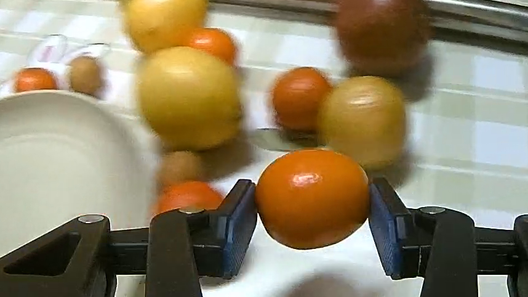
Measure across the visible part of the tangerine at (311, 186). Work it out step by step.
Actual span ~ 3.0 cm
Endpoints: (306, 149), (321, 248)
Span in pixels = sqrt((321 - 306)**2 + (248 - 149)**2) = 100 px
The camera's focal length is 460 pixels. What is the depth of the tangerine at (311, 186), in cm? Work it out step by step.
Distance from the camera = focal length * actual span / span in pixels = 460 * 3.0 / 100 = 13.8 cm
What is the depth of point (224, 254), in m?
0.095
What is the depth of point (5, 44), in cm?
34.5
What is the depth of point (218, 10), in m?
0.359
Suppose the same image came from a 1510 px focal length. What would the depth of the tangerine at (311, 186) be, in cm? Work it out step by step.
Distance from the camera = focal length * actual span / span in pixels = 1510 * 3.0 / 100 = 45.3 cm
